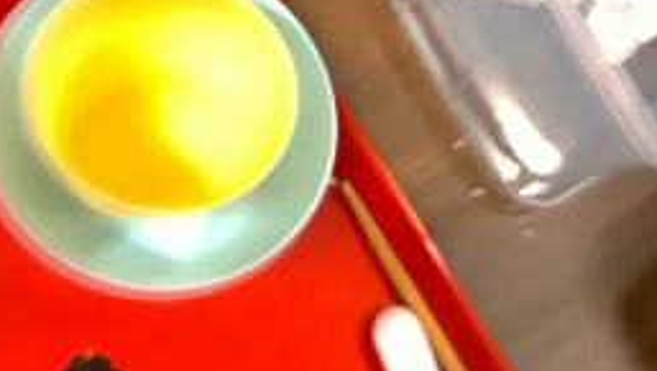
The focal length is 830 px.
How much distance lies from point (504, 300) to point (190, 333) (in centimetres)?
13.8

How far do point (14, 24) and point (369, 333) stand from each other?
178 mm

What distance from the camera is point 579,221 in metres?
0.39

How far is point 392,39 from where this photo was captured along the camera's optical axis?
372 mm

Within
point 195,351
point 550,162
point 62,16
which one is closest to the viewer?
point 62,16

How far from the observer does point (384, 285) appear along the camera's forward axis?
352mm

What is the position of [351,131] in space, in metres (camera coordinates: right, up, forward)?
(0.010, 0.022, 0.344)

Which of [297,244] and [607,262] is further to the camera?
[607,262]

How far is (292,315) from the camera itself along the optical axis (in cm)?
33.7

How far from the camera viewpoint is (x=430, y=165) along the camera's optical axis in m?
0.37

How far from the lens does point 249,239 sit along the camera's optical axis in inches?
11.11

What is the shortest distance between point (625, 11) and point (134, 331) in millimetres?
257

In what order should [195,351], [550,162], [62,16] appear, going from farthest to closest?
[550,162]
[195,351]
[62,16]

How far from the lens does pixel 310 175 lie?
29.4 centimetres

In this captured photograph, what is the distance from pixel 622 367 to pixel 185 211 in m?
0.23

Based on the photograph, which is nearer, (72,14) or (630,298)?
(72,14)

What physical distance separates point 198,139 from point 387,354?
0.13 meters

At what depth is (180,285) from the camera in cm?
27.5

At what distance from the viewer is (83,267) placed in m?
0.27

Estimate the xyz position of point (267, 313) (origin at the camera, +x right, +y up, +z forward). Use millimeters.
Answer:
(-23, -49, 334)

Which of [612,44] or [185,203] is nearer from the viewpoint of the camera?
[185,203]

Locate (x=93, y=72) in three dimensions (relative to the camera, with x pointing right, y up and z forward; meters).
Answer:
(-0.070, 0.034, 0.256)
